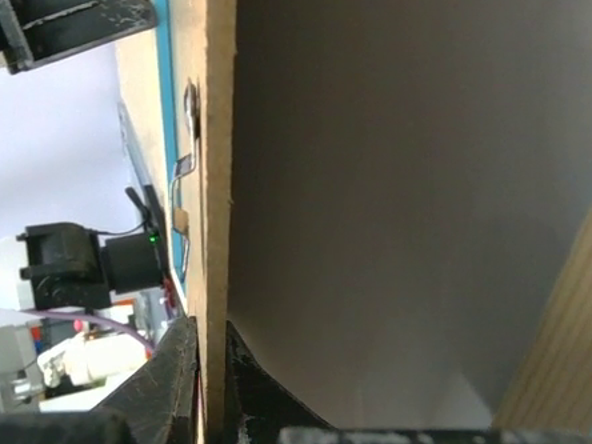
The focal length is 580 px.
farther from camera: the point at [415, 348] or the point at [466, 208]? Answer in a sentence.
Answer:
Comparing the point at [466, 208] and the point at [415, 348], the more distant object is the point at [415, 348].
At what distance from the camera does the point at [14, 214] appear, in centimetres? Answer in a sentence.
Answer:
Measured from the camera, the point at [14, 214] is 83.9 cm away.
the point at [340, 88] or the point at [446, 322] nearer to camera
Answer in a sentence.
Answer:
Looking at the point at [340, 88] and the point at [446, 322], the camera sits closer to the point at [446, 322].
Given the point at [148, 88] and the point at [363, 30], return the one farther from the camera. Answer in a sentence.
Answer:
Comparing how far the point at [148, 88] and the point at [363, 30] are from the camera, the farther is the point at [148, 88].
